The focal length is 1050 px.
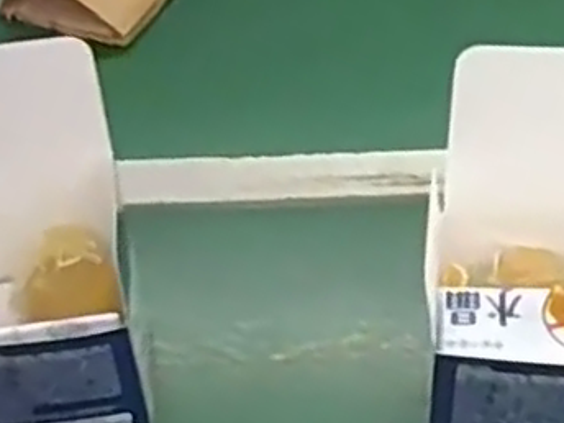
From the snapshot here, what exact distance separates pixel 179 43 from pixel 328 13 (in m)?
0.120

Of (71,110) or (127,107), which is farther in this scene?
(127,107)

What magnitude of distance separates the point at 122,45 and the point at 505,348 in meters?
0.406

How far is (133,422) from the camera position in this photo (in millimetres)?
508

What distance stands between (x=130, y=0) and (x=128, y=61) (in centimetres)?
4.6

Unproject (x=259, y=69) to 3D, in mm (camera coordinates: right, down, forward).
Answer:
(-17, -110, 807)

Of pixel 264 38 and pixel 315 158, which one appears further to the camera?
pixel 264 38

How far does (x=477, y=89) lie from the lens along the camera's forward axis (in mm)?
446

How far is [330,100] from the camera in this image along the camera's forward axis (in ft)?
2.684

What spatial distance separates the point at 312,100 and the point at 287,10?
72 mm

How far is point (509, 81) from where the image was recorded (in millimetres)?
442

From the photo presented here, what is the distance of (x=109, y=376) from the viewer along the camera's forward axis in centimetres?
47.7

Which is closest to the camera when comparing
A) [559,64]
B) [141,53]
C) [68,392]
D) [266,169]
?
[559,64]

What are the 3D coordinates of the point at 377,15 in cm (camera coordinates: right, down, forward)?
(7.4, -15.3, 81.6)

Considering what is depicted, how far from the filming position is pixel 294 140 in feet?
2.703

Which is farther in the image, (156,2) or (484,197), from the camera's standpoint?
(156,2)

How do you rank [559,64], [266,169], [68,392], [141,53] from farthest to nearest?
[141,53] > [266,169] > [68,392] > [559,64]

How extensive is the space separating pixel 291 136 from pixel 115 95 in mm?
144

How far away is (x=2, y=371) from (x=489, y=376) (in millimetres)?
215

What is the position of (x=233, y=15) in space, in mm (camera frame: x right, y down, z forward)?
(-37, -150, 796)

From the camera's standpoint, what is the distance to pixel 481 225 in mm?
491

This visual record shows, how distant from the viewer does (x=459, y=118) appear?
1.496 feet

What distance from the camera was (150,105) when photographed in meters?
0.783
